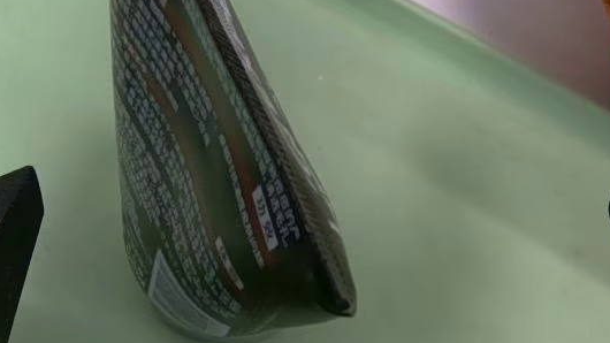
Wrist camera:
Of the tube seen at (x=197, y=147) and the spot at pixel (x=262, y=4), the one with the larger depth is the spot at pixel (x=262, y=4).
The range from the camera to the spot at pixel (x=376, y=81) is 227 mm.
The range from the camera to the spot at pixel (x=374, y=206) is 213 mm.
The segment joining the spot at pixel (x=376, y=81) and the tube seen at (x=197, y=147) has a length of 124 mm.
